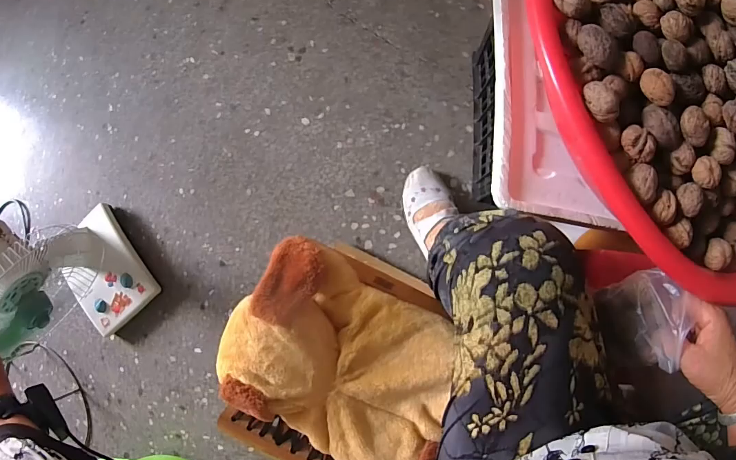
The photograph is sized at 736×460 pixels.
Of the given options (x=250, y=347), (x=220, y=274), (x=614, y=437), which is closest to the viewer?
(x=614, y=437)

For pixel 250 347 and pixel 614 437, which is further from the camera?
pixel 250 347

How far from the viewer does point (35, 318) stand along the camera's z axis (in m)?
0.510

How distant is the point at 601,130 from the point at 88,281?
840 mm

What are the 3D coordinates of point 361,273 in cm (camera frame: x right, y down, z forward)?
(-0.7, 5.0, 48.5)

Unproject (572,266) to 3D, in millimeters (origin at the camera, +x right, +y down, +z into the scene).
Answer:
(166, 26, 315)

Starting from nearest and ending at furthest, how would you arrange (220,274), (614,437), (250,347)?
(614,437) < (250,347) < (220,274)

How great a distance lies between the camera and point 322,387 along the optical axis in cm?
41.6

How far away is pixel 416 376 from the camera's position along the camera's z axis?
425 millimetres

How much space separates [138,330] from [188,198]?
322 mm

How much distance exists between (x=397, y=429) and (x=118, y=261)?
0.680 meters

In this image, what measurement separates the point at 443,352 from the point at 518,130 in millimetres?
269

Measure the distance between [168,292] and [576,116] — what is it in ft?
2.661

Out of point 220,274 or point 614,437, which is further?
point 220,274

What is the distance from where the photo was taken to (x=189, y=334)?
2.677ft

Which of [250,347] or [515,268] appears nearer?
[515,268]

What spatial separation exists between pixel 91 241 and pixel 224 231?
1.040ft

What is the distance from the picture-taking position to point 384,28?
827mm

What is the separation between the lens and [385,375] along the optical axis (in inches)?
16.80

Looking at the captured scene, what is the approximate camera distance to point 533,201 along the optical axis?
47.2 cm

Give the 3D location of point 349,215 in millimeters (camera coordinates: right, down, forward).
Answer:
(-35, -28, 806)

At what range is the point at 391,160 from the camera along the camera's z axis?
2.661 feet

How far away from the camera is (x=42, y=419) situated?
332mm
